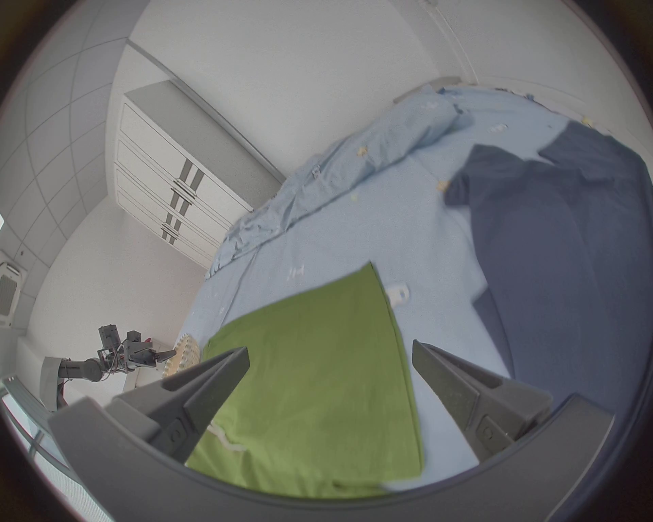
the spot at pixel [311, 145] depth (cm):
130.0
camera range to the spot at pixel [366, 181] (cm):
42.5
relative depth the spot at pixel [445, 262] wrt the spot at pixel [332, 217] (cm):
-24.4
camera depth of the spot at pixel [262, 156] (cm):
140.4
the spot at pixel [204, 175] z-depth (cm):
105.8
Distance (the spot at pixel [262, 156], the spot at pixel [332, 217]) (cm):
141.4
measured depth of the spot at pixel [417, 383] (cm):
13.5
